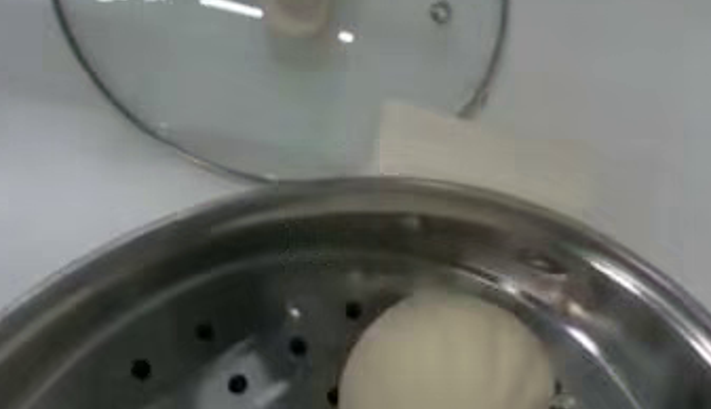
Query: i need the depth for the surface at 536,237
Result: 26.0 centimetres
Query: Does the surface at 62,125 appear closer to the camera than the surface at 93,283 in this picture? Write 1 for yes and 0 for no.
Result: 0
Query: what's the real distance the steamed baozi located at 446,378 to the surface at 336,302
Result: 5.3 centimetres
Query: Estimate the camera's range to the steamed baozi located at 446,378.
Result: 22.9 centimetres
